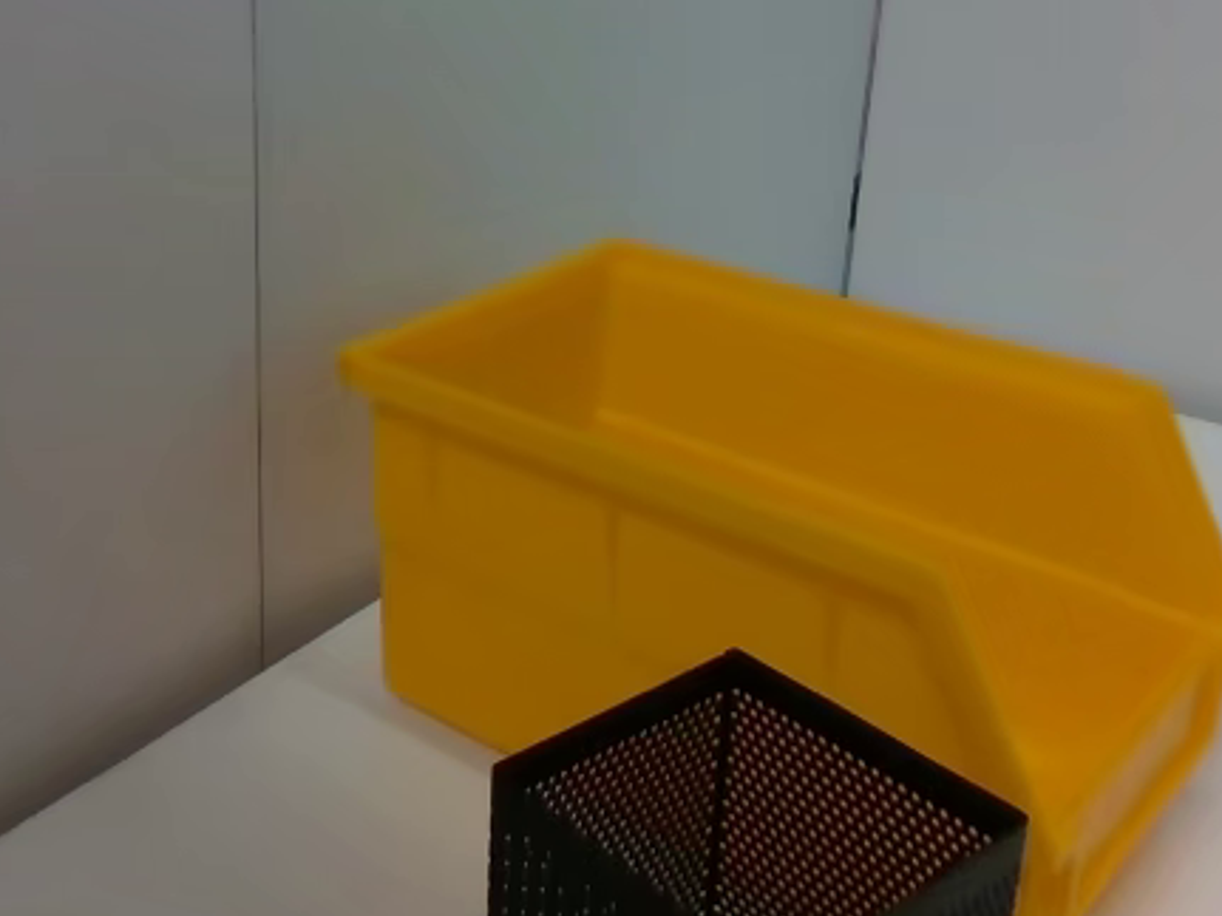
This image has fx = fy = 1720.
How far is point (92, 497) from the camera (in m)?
0.499
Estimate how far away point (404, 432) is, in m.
0.489
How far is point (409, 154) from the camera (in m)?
0.571
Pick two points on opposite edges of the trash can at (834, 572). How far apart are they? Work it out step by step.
Physical size ≈ 25.6 cm
Opposite edges: (342, 373), (1214, 727)
Apparent size = sqrt((1214 - 342)^2 + (727 - 373)^2) = 941 px
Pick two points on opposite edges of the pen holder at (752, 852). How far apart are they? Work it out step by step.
Physical size ≈ 9.5 cm
Opposite edges: (491, 808), (1010, 808)
Apparent size = 1010 - 491 = 519 px
